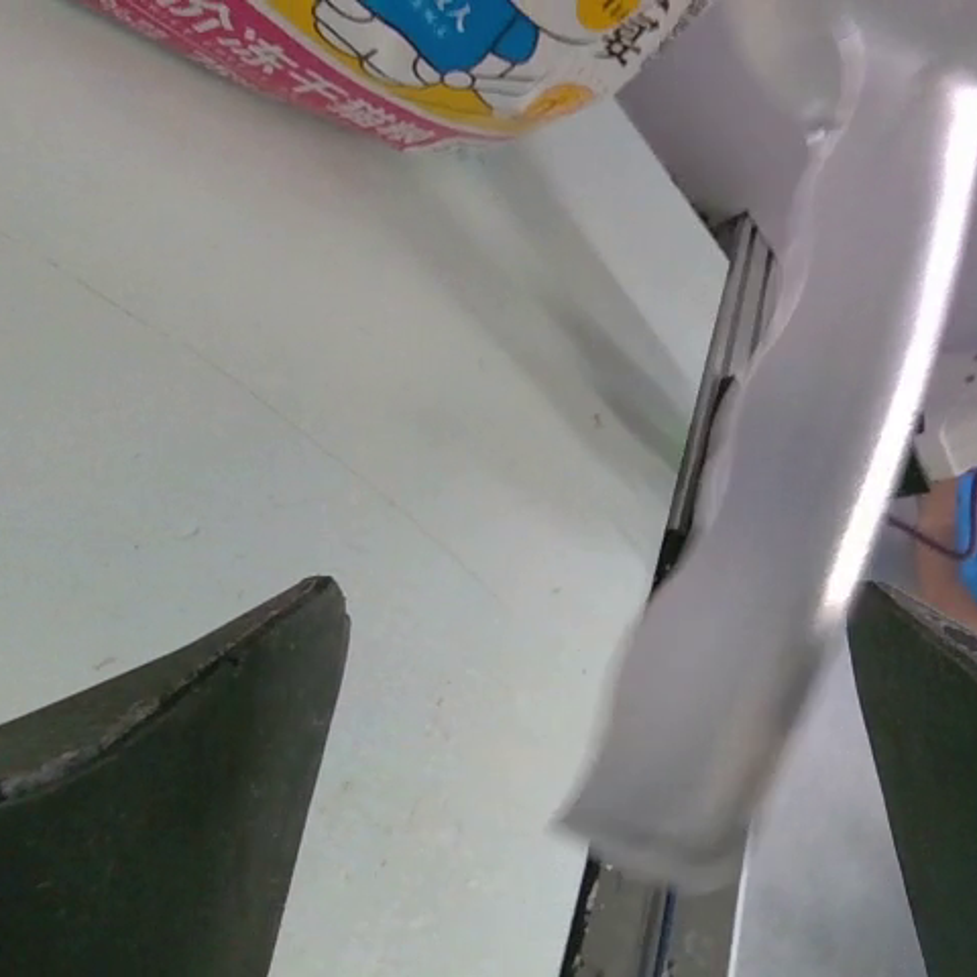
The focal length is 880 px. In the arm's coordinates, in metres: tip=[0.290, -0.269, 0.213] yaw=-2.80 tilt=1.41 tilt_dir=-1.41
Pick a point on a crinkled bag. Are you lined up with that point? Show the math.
Crinkled bag: at (436, 72)
Where the gripper would land, going straight down: (95, 737)
Gap right in the picture ≈ 0.029 m
Gap up in the picture ≈ 0.243 m
Picture right, in the arm's axes = (cos(yaw), sin(yaw)) = (cos(-2.80), sin(-2.80)) = (-0.942, -0.335)
Picture up, in the arm's axes = (-sin(yaw), cos(yaw)) = (0.335, -0.942)
Move = gap right * picture right + gap up * picture up = 0.029 * (-0.942, -0.335) + 0.243 * (0.335, -0.942) = (0.054, -0.239) m
Goal = tip + move = (0.290, -0.269) + (0.054, -0.239) = (0.344, -0.508) m
Distance to move = sqrt(0.054^2 + (-0.239)^2) = 0.245 m
Lined up (within 0.02 m)? 0.245 >= 0.02, so no
